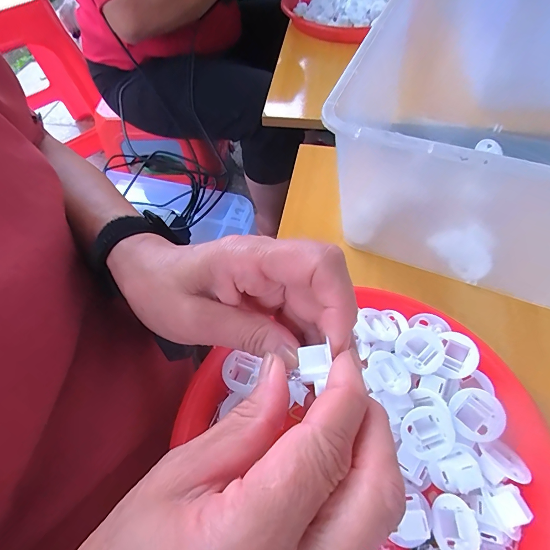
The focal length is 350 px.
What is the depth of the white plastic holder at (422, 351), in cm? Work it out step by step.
Edges: (394, 351), (444, 351)
Physical size ~ 3.7 cm
Size in the image = 444 - 394 = 50 px
Distance from the camera = focal length * physical size / size in the image = 350 * 3.7 / 50 = 25.9 cm
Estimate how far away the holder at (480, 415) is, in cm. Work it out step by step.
Edges: (451, 414), (506, 414)
Physical size ~ 3.7 cm
Size in the image = 506 - 451 = 55 px
Distance from the camera = focal length * physical size / size in the image = 350 * 3.7 / 55 = 23.5 cm
